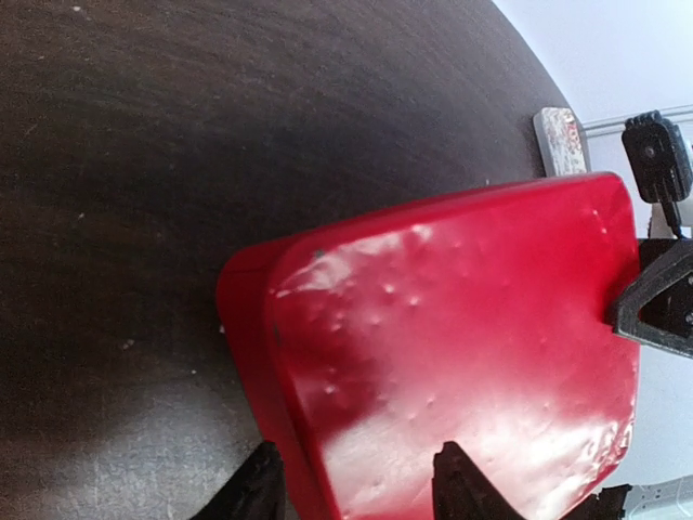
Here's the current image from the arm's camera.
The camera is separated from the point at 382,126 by 21.0 cm.
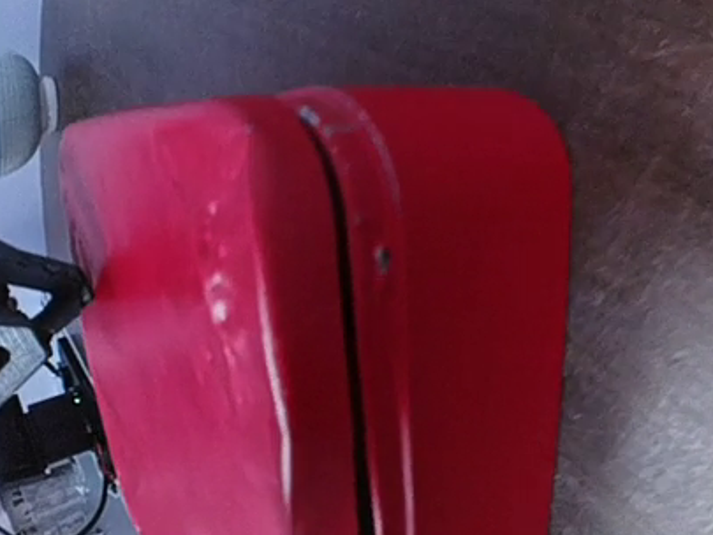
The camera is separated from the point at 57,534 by 82.9 cm.
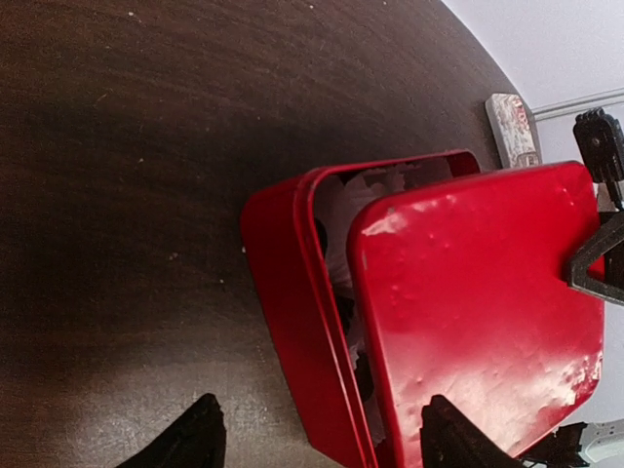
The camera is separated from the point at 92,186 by 12.5 cm.
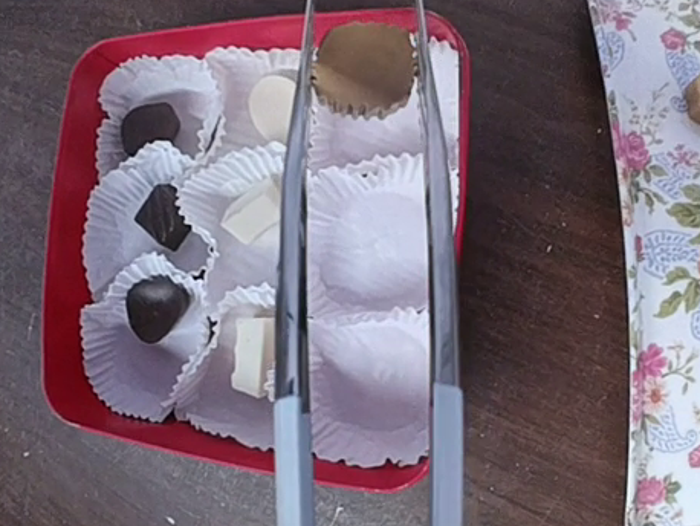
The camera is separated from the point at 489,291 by 22.6 cm.
